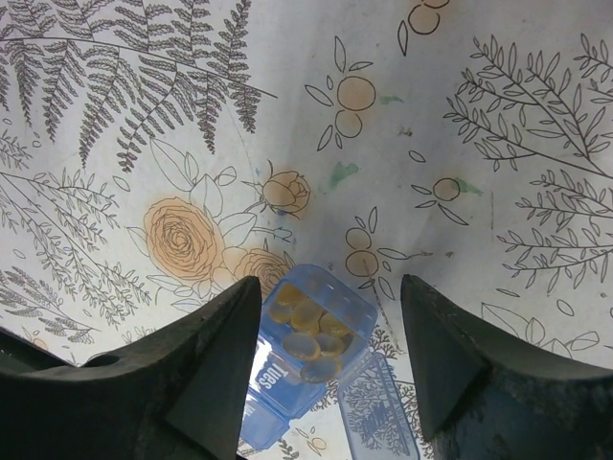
Q: With the spot at column 594, row 148 as zero, what's the depth of the spot at column 262, row 257 in cm? A rough figure will do. Use a full sentence.
A: How much farther the spot at column 262, row 257 is than the spot at column 594, row 148 from the camera: 6 centimeters.
Q: What's the depth to the spot at column 537, row 242 in cm? A rough figure will do. Use a full sentence.
A: The range from the camera to the spot at column 537, row 242 is 13 centimeters.
Q: I want to know how far the spot at column 95, row 149 is from the camera. (in cm) A rough figure will do. Use a full sentence.
A: The distance from the camera to the spot at column 95, row 149 comes out to 18 centimeters.
